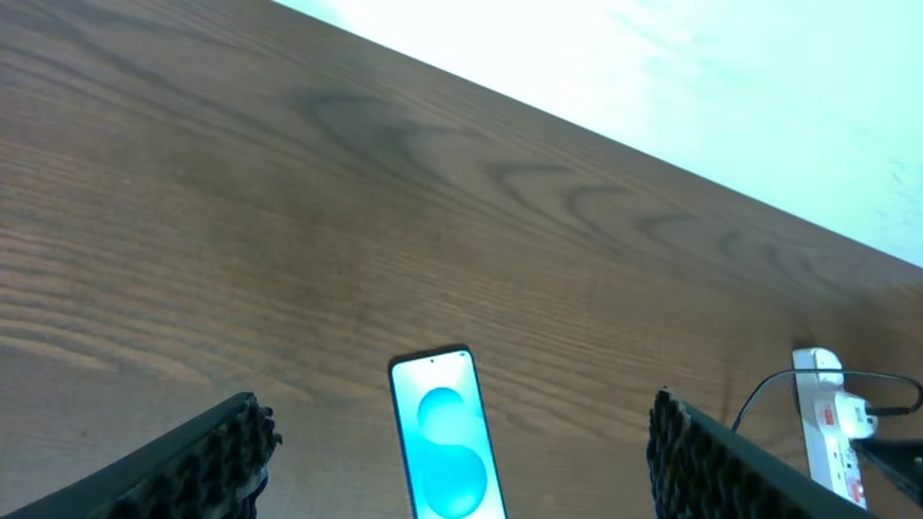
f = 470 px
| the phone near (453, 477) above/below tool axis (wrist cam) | Down 0.249 m. |
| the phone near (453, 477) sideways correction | Left 0.009 m. |
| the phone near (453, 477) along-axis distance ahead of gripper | 0.188 m. |
